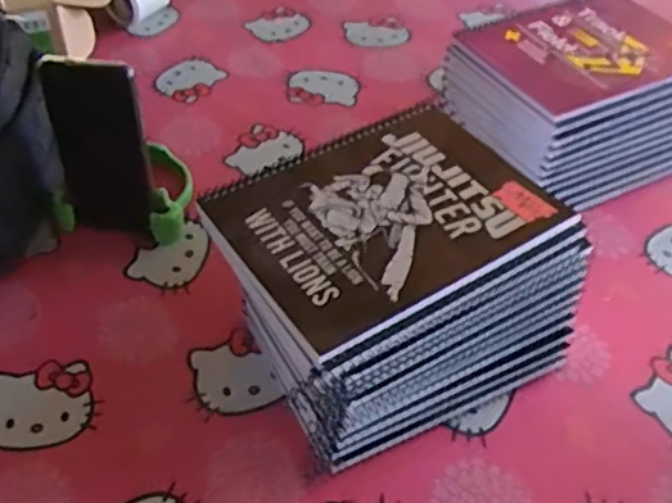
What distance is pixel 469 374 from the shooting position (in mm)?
501

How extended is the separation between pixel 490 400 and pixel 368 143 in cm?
20.7

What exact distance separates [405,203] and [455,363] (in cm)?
11.2

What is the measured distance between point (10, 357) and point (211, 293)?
166 millimetres

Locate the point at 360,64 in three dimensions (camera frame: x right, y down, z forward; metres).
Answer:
(0.028, -0.219, 0.846)

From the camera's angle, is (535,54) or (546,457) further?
(535,54)

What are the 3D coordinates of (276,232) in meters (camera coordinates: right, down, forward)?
(-0.037, -0.012, 0.449)

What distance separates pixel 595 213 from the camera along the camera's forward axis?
0.682 m

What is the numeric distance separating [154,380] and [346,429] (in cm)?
16.6

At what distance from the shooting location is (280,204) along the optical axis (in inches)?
18.22

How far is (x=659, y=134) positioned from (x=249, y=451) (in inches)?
18.01

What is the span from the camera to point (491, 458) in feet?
1.667

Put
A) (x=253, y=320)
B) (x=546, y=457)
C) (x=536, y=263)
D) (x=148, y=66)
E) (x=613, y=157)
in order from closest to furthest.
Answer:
(x=536, y=263) → (x=546, y=457) → (x=253, y=320) → (x=613, y=157) → (x=148, y=66)

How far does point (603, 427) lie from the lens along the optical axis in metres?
0.528

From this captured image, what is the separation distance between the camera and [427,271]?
430 mm

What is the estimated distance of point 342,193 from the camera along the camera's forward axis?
0.475 meters

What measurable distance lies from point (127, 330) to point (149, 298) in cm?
3.7

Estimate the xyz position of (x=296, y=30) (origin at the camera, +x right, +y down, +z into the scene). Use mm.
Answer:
(-50, -280, 910)

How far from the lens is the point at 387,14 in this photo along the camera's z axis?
94.4 cm

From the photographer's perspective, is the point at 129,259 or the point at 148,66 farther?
the point at 148,66

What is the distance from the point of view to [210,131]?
78.9 centimetres

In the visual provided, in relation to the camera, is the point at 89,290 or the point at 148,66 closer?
the point at 89,290

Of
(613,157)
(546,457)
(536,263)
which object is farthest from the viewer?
(613,157)
